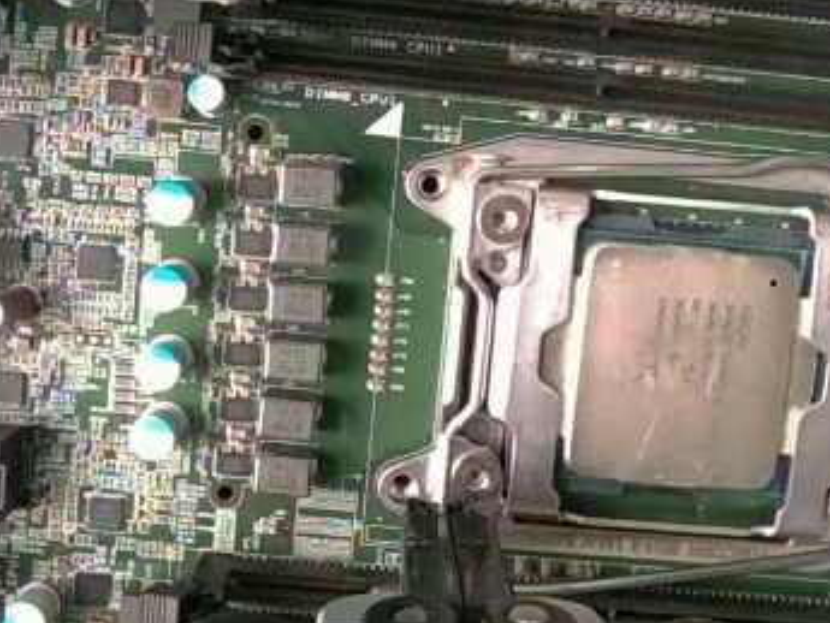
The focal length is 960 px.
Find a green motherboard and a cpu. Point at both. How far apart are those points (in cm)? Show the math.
Green motherboard: pixel (95, 42), depth ≈ 17.1 cm
Cpu: pixel (694, 362), depth ≈ 17.0 cm
Offset in the image plane ≈ 12.2 cm
Depth offset = 17.1 - 17.0 = 0.1 cm
Total distance = √(offset in the image plane² + depth offset²) = √(12.2² + 0.1²) = 12.2 cm
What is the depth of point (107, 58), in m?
0.172
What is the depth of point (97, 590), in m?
0.178
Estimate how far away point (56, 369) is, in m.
0.175
